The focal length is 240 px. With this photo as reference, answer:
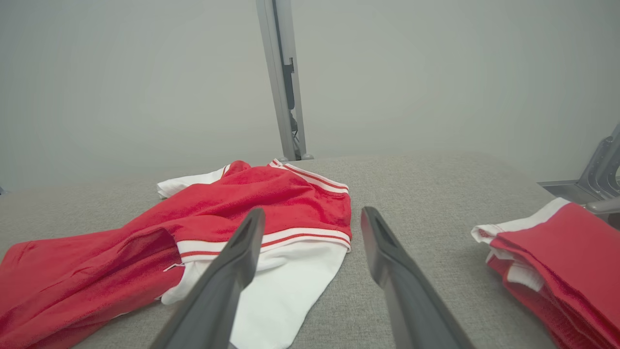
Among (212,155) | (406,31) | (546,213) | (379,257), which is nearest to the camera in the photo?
(379,257)

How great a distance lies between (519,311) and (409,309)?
181 millimetres

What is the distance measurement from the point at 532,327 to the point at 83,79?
3.085ft

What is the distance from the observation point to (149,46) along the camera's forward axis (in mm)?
558

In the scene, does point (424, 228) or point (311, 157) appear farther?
point (311, 157)

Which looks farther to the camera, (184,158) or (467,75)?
(184,158)

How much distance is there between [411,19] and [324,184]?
50.5cm

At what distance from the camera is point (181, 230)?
197 mm

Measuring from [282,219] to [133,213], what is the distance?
224 millimetres

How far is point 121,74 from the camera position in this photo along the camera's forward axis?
1.931ft

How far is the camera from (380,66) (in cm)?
59.1

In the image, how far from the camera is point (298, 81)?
0.615 metres

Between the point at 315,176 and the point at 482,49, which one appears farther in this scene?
the point at 482,49

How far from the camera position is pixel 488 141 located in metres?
0.696

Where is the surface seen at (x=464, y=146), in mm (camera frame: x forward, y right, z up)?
(703, 465, 141)

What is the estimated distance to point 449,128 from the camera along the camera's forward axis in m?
0.676

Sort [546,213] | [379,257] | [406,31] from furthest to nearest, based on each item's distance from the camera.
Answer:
1. [406,31]
2. [546,213]
3. [379,257]

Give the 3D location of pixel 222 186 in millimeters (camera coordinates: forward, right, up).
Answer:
(271, -98, 8)

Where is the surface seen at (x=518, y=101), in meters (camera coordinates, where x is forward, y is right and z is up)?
(0.628, 0.570, 0.251)

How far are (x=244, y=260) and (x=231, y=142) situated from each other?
2.212ft

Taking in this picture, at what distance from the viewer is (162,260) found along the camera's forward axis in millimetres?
203

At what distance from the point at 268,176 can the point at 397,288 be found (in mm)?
246

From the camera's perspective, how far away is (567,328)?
0.144m
